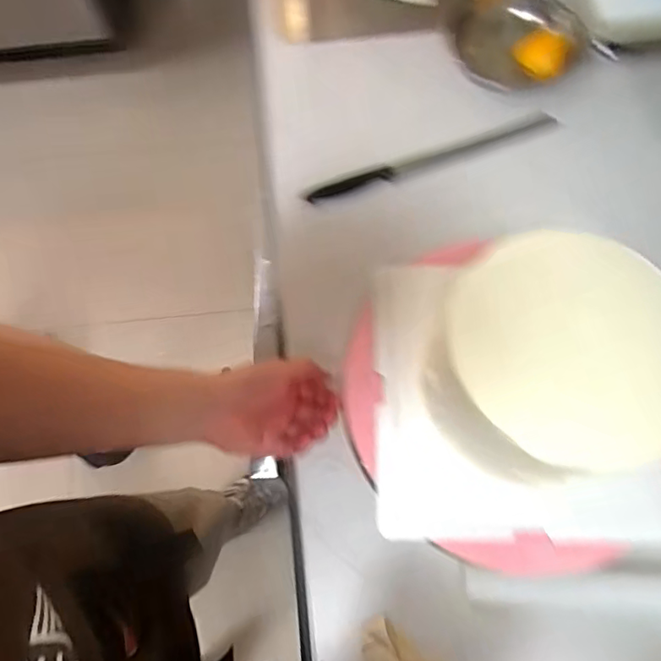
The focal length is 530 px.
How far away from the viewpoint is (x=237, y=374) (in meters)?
0.47

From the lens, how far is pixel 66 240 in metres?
1.58

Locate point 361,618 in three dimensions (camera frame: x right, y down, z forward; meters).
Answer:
(0.030, 0.283, 0.523)

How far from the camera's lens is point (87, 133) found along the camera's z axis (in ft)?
5.59

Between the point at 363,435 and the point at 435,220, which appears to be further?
the point at 435,220

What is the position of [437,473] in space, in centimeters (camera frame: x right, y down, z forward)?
(9.0, 12.0, 44.4)

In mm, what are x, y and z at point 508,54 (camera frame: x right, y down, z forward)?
(257, -399, 768)

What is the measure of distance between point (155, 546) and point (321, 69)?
64.9 centimetres

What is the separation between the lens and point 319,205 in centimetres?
68.8

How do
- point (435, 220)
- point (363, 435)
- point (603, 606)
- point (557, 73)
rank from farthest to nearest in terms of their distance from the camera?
point (557, 73)
point (435, 220)
point (603, 606)
point (363, 435)

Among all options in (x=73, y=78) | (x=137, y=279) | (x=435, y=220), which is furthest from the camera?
(x=73, y=78)

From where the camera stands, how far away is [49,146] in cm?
170.2

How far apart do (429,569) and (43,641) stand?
361 mm

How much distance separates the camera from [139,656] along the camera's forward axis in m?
0.45

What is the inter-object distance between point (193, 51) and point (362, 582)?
1.82m

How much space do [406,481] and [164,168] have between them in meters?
1.45

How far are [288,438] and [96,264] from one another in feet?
4.08

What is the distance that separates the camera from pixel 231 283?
1496mm

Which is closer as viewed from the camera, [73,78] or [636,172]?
[636,172]

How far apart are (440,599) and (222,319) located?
1.10 meters

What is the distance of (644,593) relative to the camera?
50.0 centimetres

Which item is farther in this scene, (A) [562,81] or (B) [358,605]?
(A) [562,81]

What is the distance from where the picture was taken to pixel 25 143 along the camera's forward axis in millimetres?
1705
